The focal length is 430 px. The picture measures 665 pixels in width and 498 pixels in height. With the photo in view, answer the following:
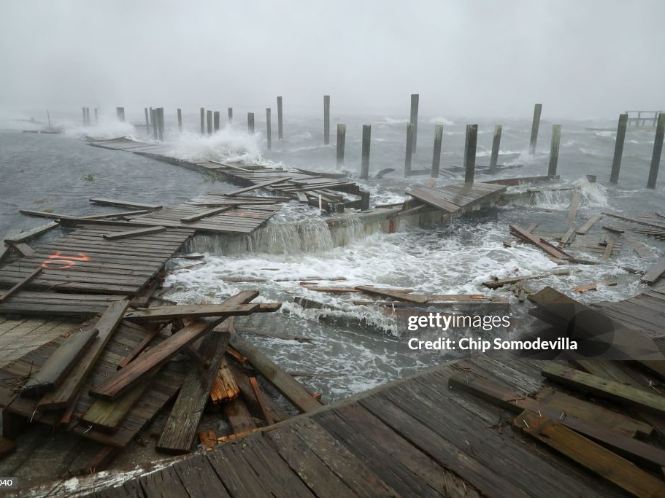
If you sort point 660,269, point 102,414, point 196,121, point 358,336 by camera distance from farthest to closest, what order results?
1. point 196,121
2. point 660,269
3. point 358,336
4. point 102,414

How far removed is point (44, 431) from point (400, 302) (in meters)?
5.71

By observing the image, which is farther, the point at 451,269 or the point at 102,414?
the point at 451,269

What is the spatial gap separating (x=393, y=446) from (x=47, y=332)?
5.19m

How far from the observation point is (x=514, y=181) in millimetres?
19098

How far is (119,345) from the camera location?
466 cm

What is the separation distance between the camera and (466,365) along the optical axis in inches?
165

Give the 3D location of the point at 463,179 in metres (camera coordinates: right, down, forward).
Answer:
(6.84, -3.67, 22.89)

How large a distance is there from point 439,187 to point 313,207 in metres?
5.47

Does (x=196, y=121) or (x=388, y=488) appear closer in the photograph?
(x=388, y=488)

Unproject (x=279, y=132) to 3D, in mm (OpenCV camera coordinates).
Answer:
(-4611, -10072, 37354)

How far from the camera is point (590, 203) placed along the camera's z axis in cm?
1848

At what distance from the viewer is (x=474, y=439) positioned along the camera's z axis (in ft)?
10.5

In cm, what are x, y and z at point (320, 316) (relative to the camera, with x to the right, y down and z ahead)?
(-21, 118, 760)

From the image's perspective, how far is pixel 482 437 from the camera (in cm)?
322

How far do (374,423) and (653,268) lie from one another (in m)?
10.3

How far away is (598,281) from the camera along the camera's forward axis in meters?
10.1

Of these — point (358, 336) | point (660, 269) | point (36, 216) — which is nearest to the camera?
point (358, 336)

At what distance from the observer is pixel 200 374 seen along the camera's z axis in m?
4.45

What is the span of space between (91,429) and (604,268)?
1143cm

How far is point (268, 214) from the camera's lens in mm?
12069

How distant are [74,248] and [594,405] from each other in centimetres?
922

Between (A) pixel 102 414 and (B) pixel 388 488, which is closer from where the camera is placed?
(B) pixel 388 488
